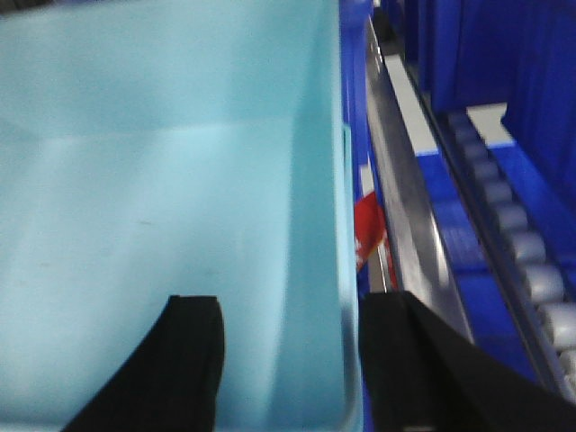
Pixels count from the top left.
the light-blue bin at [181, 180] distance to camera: 11.9 inches
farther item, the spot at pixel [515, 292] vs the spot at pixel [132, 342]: The spot at pixel [515, 292]
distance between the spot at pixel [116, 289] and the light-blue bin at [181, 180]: 3.2 inches
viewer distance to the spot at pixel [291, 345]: 9.5 inches
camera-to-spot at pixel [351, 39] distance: 10.9 inches
